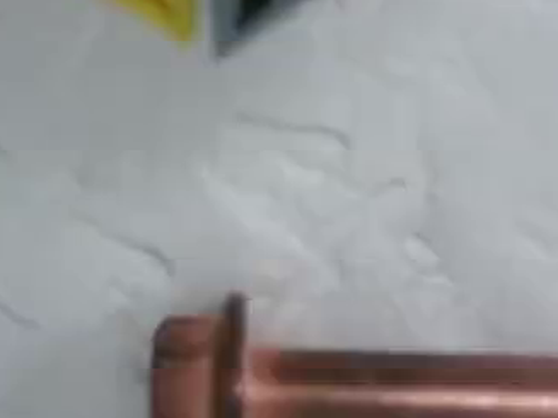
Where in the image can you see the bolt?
[418, 401]

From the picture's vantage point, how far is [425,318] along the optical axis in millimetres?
155

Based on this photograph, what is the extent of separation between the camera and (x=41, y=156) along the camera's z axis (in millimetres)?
152

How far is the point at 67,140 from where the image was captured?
153mm

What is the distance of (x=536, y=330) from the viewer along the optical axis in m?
0.16

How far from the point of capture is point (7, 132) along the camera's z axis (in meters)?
0.15

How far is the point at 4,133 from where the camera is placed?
151 mm
